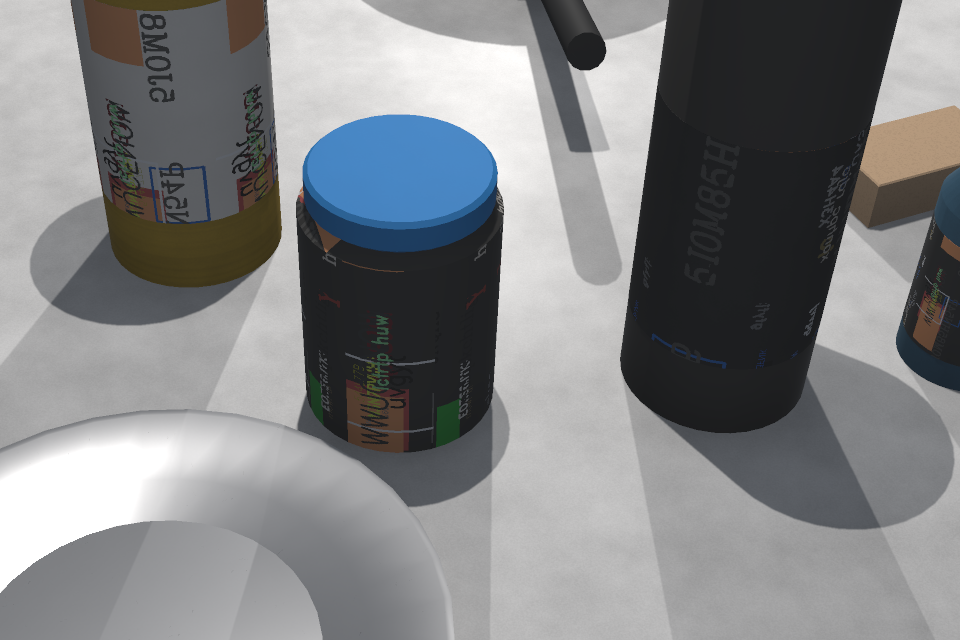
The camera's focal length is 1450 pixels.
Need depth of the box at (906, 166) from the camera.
77.8 cm

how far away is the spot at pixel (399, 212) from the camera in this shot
56.5 cm

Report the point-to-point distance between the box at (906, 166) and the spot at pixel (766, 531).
25.7 cm

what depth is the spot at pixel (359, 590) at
57.5 cm

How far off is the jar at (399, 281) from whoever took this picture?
57.3 cm

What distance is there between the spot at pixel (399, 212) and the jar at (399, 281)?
2.8 cm

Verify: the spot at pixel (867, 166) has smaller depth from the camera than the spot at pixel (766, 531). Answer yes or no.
no

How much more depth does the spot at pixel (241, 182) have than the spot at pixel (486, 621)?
12.0 cm

